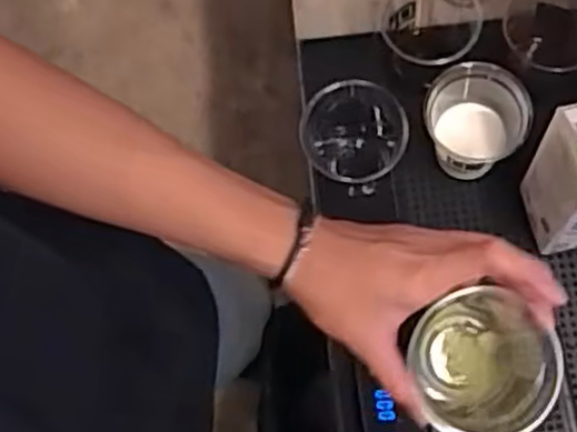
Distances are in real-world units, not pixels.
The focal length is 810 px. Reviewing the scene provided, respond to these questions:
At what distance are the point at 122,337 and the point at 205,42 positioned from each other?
4.201 ft

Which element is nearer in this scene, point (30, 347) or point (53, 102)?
point (30, 347)

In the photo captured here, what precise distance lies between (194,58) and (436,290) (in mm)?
1306

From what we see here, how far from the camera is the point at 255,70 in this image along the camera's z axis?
1.60 meters

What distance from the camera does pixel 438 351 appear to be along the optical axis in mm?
588

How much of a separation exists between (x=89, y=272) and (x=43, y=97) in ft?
0.34

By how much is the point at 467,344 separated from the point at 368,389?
0.16 metres

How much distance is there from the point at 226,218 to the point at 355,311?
0.311 ft

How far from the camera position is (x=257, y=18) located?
1.65 m

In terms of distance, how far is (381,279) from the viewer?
1.569ft

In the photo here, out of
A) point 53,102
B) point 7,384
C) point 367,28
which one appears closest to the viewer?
point 7,384

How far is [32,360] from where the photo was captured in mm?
393

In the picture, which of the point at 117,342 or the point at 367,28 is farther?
the point at 367,28

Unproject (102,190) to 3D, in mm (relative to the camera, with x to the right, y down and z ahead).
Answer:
(-109, -16, 490)

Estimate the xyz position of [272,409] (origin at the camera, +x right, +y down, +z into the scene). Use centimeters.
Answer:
(-1.8, 24.8, 106.6)

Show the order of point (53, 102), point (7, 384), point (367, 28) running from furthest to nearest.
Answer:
point (367, 28)
point (53, 102)
point (7, 384)

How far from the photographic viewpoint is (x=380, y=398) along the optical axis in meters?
0.71

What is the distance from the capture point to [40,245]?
422 mm

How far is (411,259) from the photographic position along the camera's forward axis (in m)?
0.47

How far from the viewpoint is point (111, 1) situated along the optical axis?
1.76 metres

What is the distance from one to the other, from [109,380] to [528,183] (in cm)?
41.3

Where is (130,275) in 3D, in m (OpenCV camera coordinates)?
(-0.101, 0.038, 0.540)
